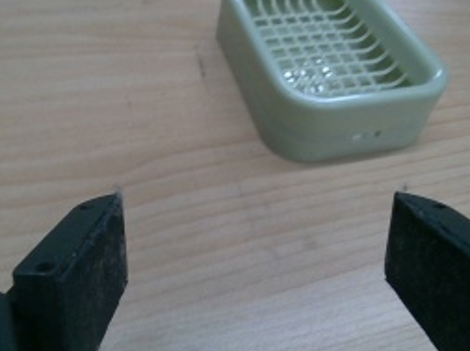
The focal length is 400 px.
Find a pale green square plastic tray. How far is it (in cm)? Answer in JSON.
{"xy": [342, 80], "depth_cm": 20.0}
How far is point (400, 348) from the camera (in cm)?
14.1
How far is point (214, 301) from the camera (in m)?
0.148
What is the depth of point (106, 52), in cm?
23.1
